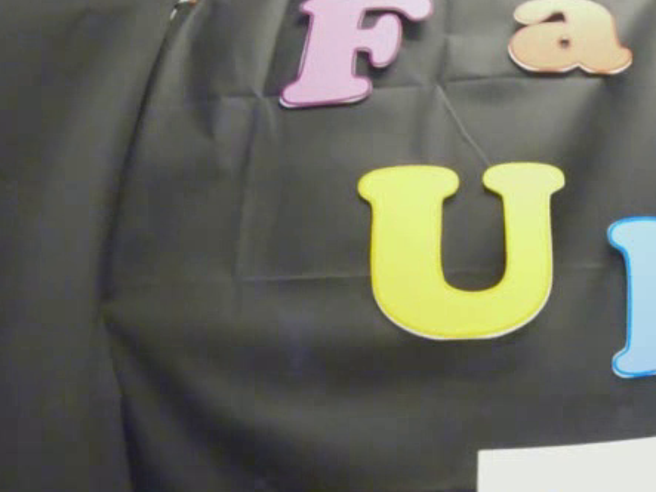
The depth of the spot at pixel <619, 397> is sixty-four centimetres.
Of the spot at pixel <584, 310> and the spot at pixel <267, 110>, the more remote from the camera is the spot at pixel <267, 110>.
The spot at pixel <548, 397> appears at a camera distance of sixty-seven centimetres.
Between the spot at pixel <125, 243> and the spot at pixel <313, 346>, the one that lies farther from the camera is the spot at pixel <125, 243>.
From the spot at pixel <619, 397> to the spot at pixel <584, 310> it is nineteen centimetres.
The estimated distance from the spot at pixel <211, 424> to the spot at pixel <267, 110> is sixty-seven centimetres.
